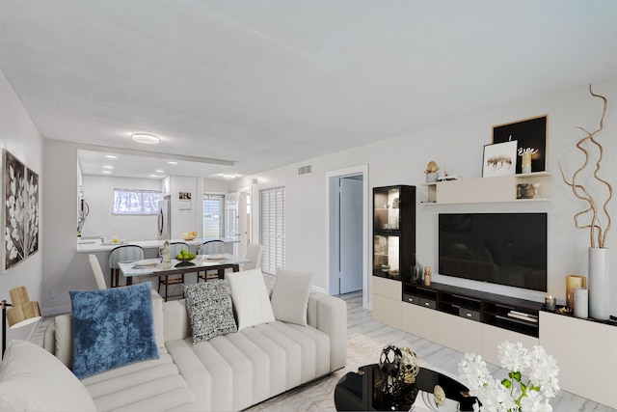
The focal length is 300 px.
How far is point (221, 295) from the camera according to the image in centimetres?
260

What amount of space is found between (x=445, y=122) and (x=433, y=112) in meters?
0.47

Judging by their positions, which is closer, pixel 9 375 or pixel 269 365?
pixel 9 375

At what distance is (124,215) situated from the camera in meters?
7.98

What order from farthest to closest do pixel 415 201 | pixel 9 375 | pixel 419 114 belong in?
pixel 415 201 > pixel 419 114 > pixel 9 375

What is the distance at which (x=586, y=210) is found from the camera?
2.61m

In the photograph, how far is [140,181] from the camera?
8219 millimetres

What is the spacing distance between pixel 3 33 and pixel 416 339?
4.43 meters

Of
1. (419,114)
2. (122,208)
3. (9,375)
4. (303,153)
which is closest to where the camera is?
(9,375)

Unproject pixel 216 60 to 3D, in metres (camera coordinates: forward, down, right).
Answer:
(2.13, -1.04, -0.66)

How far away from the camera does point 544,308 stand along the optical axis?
264 cm

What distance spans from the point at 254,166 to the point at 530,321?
5.41m

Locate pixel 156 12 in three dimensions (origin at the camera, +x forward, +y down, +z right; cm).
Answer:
(161, -105, -82)

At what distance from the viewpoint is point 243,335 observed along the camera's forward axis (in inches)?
97.2

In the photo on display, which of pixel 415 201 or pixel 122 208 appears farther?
pixel 122 208

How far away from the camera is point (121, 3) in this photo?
5.08ft

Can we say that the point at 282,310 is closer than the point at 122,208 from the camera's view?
Yes

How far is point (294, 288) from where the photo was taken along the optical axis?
9.34ft

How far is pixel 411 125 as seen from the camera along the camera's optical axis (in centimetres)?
371

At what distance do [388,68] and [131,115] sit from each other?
109 inches

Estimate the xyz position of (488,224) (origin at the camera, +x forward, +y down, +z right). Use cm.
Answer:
(322, 20, 195)

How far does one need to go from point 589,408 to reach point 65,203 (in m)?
6.35

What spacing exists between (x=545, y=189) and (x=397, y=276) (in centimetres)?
187
